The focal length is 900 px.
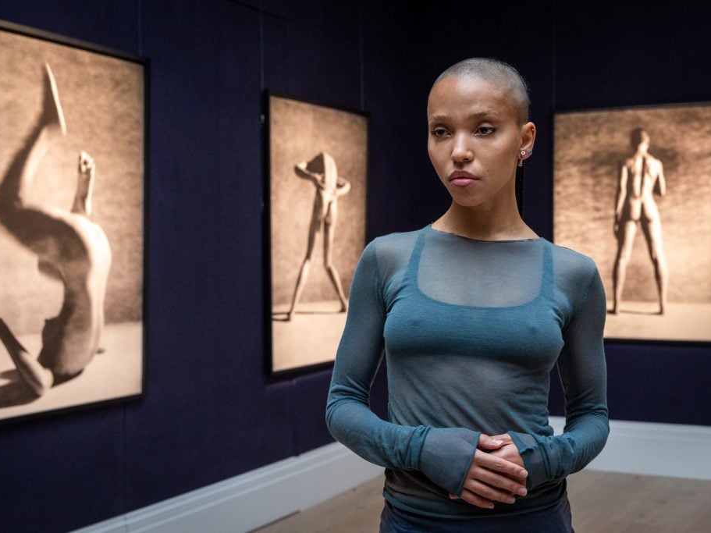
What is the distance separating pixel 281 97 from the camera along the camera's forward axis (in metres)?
5.65

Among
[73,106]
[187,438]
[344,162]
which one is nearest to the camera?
[73,106]

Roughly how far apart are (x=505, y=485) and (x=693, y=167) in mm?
5859

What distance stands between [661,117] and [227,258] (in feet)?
11.9

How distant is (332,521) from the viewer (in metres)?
5.63

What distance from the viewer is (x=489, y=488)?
57.2 inches

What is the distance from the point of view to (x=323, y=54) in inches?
243

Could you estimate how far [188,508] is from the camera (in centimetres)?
499

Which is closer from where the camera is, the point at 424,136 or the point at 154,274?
the point at 154,274

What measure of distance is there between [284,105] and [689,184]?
3156 millimetres

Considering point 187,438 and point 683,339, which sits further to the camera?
point 683,339

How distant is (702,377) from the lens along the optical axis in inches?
268

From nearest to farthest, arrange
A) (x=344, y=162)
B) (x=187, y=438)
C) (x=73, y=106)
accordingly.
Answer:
(x=73, y=106) < (x=187, y=438) < (x=344, y=162)

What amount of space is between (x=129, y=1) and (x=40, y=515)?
2562 mm

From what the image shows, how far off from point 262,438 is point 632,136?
3649mm

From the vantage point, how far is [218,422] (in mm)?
5233

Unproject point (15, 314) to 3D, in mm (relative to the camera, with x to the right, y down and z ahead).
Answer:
(-1469, 209, 3868)

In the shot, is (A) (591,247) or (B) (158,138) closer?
(B) (158,138)

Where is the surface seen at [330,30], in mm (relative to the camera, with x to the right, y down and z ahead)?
(-175, -1654, 6276)

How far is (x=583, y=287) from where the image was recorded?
163 centimetres

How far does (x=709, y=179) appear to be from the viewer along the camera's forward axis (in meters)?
6.70

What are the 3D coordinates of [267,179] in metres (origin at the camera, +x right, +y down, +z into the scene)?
(-0.55, -0.54, 5.55)

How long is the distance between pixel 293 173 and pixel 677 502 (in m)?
3.44
